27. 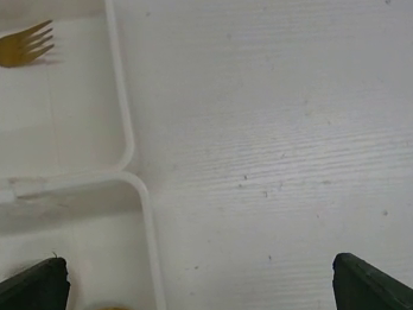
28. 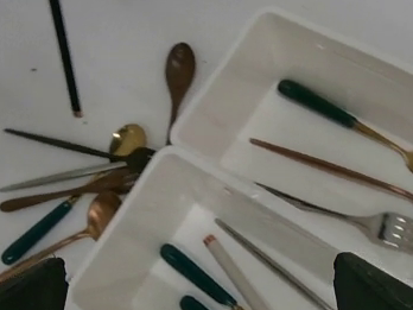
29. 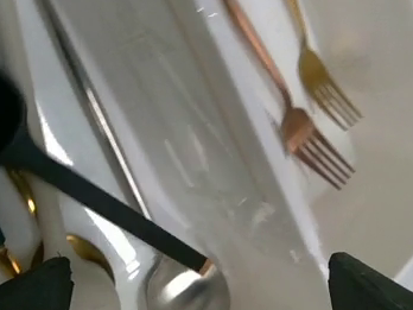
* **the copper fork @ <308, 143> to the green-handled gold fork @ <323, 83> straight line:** 4.1 centimetres.
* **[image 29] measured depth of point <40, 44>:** 22.5 centimetres.
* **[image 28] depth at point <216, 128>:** 41.0 centimetres.
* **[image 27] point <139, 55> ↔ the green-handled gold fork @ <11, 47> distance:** 9.2 centimetres.
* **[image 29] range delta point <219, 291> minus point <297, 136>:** -4.2 centimetres.
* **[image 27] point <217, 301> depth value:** 31.6 centimetres.
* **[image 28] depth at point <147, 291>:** 41.0 centimetres.
